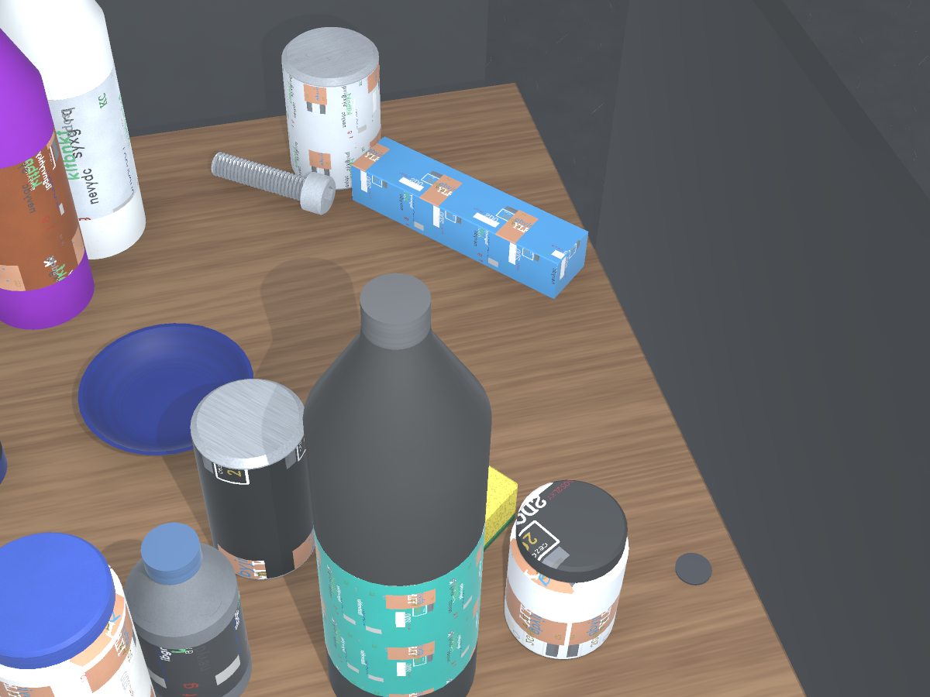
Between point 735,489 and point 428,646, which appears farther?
point 735,489

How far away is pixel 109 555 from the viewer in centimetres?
83.8

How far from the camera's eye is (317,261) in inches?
40.13

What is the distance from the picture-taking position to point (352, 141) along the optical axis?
3.402ft

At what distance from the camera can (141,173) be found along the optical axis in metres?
1.082

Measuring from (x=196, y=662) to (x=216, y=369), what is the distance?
0.264 metres

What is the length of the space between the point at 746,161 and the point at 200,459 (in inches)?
18.44

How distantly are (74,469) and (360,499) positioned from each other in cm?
35.2

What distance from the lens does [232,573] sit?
2.375 ft

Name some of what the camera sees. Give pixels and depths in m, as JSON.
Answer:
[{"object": "box", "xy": [470, 216], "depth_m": 1.002}, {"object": "bolt", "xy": [278, 181], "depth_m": 1.047}]

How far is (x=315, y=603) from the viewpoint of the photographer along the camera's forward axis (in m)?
0.819

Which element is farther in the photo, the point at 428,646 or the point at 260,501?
the point at 260,501

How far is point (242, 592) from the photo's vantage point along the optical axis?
0.823m

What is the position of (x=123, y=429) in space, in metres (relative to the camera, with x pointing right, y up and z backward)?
(-0.230, -0.055, -0.899)

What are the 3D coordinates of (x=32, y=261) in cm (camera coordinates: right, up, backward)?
(-29.7, 6.0, -91.7)

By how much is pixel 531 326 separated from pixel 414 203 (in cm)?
13.7

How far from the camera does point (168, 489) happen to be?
34.39 inches

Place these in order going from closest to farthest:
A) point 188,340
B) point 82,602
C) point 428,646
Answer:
point 82,602 < point 428,646 < point 188,340
